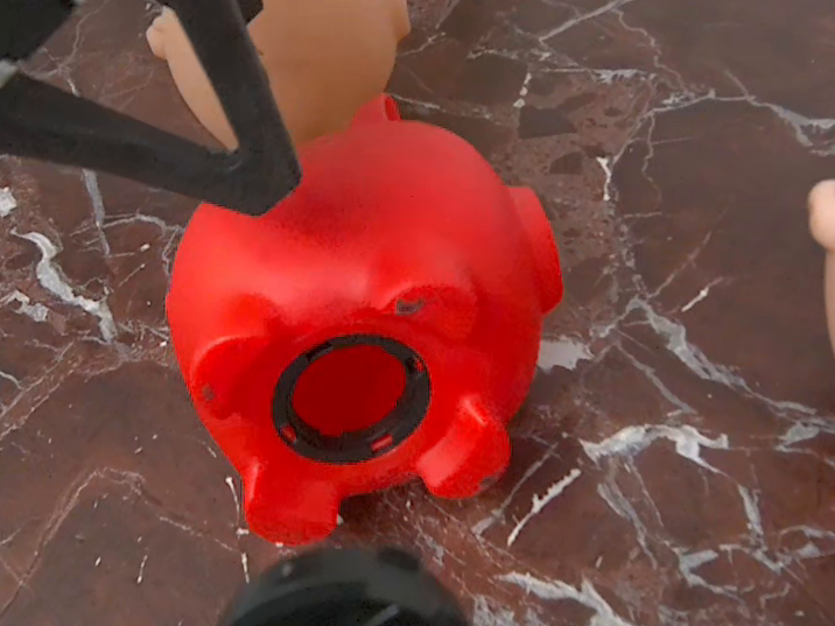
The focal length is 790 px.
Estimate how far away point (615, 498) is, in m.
0.24
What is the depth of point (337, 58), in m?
0.36
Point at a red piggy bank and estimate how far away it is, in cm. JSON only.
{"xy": [357, 313], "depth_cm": 20.1}
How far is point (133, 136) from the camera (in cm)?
15.7
